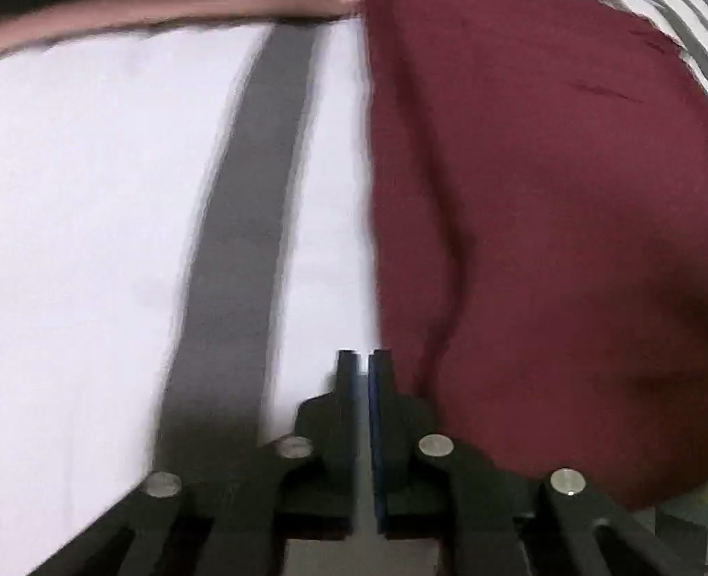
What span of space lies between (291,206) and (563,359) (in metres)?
0.141

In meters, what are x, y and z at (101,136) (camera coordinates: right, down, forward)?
(-0.149, -0.085, 0.206)

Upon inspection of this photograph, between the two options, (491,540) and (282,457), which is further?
(282,457)

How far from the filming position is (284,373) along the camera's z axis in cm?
17.0

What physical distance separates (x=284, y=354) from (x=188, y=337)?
42 millimetres

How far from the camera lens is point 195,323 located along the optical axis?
17.5 centimetres

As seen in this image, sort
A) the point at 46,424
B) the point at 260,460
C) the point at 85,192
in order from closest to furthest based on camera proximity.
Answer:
the point at 260,460
the point at 46,424
the point at 85,192

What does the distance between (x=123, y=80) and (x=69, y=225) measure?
10.8cm

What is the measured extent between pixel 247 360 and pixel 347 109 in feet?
0.475

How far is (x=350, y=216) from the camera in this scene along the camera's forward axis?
0.199 m

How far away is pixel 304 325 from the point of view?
0.585ft

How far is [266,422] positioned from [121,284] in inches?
3.64

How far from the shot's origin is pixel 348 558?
0.478 ft

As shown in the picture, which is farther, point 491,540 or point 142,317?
point 142,317

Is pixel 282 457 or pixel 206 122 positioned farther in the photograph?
pixel 206 122

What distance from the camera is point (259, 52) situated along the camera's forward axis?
234mm

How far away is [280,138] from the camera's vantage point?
0.211 meters

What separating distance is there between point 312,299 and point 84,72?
0.228 metres

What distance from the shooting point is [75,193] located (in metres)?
0.191

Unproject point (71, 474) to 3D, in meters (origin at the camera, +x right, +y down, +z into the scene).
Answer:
(-0.125, 0.086, 0.145)

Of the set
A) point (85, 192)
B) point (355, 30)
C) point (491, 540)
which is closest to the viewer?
point (491, 540)

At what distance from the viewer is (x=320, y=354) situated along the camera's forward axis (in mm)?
174

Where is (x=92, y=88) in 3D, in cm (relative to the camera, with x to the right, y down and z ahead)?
(-17.4, -12.6, 21.8)
